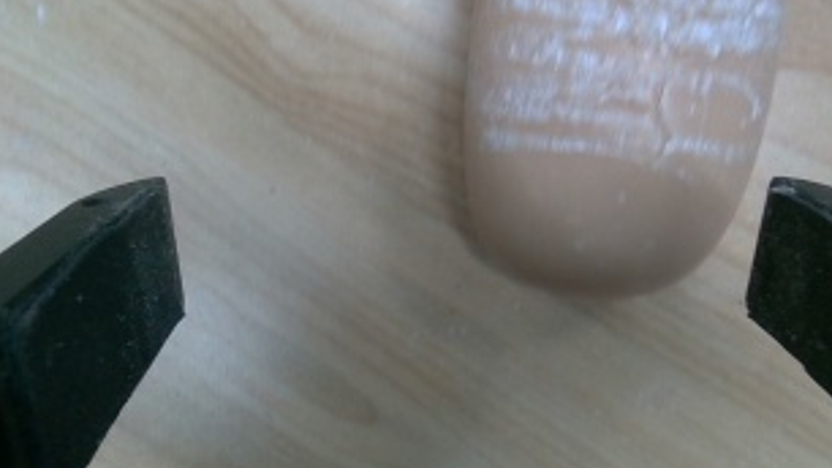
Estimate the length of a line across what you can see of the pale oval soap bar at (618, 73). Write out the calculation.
True span ~ 5.3 cm
Edges: (469, 73), (773, 73)
Span in pixels = 773 - 469 = 304 px
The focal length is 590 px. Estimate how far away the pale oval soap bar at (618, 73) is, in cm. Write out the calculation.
Depth = focal length * true span / span in pixels = 590 * 5.3 / 304 = 10.3 cm
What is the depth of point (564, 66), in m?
0.10
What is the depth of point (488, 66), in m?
0.10
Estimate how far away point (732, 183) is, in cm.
10.4
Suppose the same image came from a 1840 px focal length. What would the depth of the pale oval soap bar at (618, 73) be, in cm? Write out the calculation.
Depth = focal length * true span / span in pixels = 1840 * 5.3 / 304 = 32.1 cm
